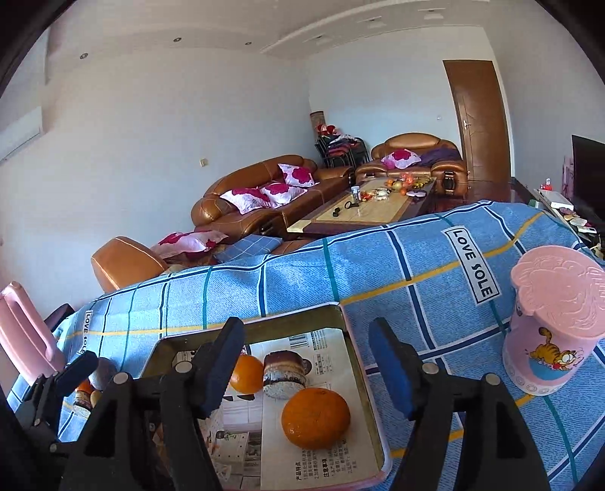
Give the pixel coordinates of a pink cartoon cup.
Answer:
[549,340]

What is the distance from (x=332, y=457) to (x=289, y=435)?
0.036m

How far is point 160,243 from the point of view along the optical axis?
150.8cm

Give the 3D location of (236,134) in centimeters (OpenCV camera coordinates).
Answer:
(-90.9, -167.4, 267.0)

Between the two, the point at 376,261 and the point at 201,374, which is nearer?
the point at 201,374

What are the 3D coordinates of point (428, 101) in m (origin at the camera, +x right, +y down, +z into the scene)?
(1.994, -2.576, 2.706)

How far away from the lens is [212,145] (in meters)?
2.422

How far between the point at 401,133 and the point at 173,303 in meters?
4.082

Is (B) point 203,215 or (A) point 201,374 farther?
(B) point 203,215

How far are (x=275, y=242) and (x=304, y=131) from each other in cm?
318.2

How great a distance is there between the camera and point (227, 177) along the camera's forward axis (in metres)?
2.466

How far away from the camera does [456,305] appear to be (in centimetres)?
19.0

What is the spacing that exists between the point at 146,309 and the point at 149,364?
0.132 meters

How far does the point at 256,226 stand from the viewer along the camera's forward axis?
6.251 feet

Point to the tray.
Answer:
(363, 397)

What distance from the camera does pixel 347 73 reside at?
3.087 m

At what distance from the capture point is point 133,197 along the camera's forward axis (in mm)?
1782

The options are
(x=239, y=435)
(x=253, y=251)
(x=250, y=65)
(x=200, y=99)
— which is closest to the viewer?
(x=239, y=435)

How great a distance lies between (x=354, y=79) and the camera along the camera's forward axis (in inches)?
122.32

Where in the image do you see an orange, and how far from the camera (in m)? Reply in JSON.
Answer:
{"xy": [315, 417], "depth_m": 0.120}
